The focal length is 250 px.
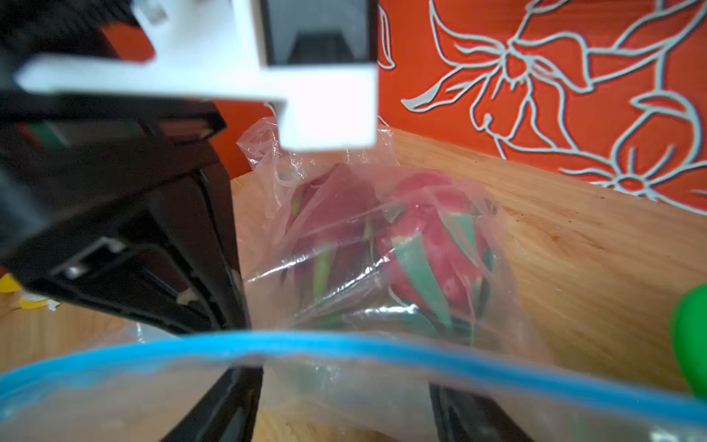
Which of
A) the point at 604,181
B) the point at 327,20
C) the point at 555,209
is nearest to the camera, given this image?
the point at 327,20

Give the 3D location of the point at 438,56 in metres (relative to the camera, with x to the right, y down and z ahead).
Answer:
(0.179, -0.288, 0.479)

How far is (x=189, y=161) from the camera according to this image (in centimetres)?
10.5

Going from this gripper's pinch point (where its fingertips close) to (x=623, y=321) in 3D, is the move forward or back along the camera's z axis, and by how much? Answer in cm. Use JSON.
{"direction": "forward", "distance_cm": 11.1}

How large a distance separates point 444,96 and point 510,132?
141mm

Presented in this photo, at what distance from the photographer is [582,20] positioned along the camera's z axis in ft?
1.089

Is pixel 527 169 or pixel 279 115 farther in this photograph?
pixel 527 169

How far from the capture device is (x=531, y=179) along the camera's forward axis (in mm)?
380

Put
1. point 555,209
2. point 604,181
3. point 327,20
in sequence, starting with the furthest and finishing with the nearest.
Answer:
point 604,181 → point 555,209 → point 327,20

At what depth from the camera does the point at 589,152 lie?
1.236 ft

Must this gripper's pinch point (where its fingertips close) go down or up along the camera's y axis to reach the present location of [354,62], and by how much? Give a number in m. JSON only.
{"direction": "up", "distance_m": 0.095}

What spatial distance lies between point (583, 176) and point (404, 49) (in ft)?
1.284

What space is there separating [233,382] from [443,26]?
1.861 feet

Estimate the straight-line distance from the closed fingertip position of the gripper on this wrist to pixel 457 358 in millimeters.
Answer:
133

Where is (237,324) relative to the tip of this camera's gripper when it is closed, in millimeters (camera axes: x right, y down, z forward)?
(-55, 0, 27)

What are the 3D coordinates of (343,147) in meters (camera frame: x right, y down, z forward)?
(-0.001, -0.023, 0.088)

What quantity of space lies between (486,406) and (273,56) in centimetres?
11.0

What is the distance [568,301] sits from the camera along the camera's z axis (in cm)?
22.3

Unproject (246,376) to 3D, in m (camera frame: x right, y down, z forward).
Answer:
(-0.032, 0.048, 0.079)

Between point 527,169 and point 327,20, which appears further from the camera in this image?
point 527,169

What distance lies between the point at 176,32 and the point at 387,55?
572 mm

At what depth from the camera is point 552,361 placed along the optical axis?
0.186 meters

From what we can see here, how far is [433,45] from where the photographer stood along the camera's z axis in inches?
18.81

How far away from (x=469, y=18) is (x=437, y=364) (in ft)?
1.631

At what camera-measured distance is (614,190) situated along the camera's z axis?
348mm

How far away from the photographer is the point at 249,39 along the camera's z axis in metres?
0.075
